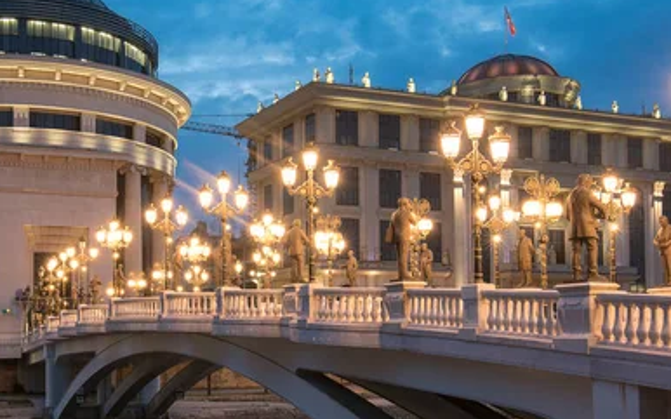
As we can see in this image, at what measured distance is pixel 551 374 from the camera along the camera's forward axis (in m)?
14.2

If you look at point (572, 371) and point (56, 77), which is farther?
point (56, 77)

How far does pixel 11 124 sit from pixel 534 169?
1283 inches

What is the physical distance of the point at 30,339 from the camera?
50733 millimetres

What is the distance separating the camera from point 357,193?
6528 centimetres

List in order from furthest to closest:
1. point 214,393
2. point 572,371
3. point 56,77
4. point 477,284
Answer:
point 56,77 > point 214,393 > point 477,284 > point 572,371

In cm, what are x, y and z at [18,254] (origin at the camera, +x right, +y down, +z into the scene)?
(-1854, 266, 6335)

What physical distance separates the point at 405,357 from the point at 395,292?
4.13ft

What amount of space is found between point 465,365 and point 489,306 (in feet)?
5.14

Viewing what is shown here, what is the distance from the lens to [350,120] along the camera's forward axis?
215 ft

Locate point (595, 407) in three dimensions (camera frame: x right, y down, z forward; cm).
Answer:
(292, 223, 1270)

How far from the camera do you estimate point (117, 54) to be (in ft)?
233

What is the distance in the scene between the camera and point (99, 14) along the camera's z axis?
7012 cm

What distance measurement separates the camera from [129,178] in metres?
68.6

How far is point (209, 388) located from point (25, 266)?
1743cm

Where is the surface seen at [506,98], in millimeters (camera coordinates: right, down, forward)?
(11360, -7409, 73765)

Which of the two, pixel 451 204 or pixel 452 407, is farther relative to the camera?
pixel 451 204

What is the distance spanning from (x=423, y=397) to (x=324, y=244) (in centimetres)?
1701

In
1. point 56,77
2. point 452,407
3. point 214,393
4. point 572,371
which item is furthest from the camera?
point 56,77

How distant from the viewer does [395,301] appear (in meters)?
17.3

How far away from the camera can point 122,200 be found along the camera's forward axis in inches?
2737

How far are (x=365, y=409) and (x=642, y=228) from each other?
58390 millimetres

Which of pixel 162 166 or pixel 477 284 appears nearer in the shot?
pixel 477 284
